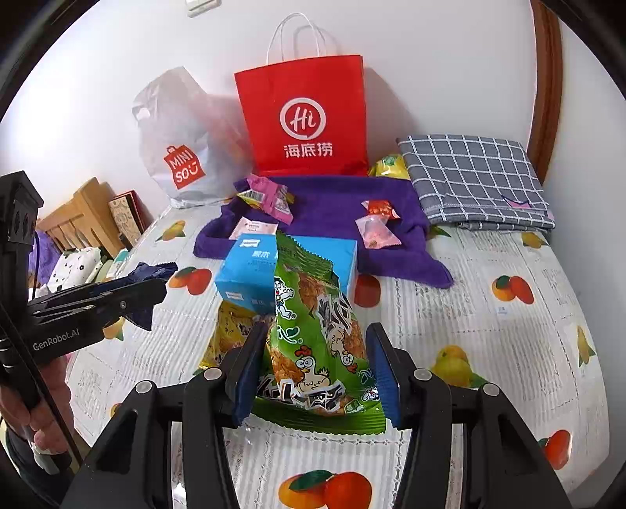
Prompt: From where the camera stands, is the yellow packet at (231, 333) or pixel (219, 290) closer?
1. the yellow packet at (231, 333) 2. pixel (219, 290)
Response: 1

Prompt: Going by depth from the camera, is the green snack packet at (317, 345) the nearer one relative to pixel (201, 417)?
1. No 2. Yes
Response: 1

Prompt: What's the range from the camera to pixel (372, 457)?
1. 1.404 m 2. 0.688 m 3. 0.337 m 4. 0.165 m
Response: 4

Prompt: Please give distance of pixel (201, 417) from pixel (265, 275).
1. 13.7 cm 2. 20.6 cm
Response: 2

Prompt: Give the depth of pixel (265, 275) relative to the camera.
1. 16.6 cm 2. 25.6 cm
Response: 2

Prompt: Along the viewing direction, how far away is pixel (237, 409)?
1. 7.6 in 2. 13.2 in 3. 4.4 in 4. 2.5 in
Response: 4

